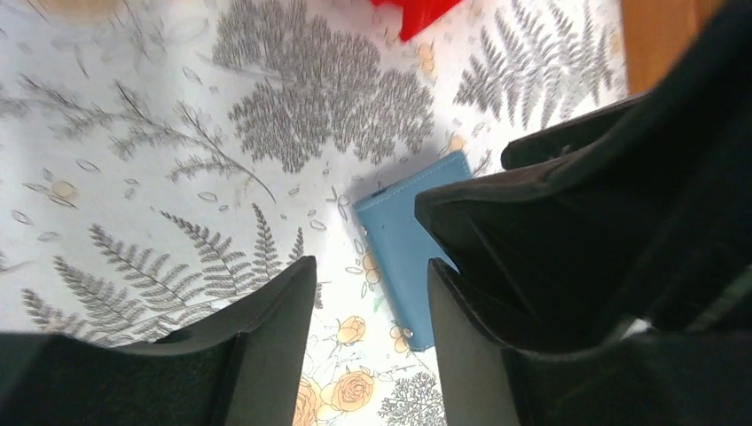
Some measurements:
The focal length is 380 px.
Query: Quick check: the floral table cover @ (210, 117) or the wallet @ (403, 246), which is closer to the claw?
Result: wallet
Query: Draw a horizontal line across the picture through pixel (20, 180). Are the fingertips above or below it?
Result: below
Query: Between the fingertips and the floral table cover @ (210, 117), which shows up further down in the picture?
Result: the fingertips
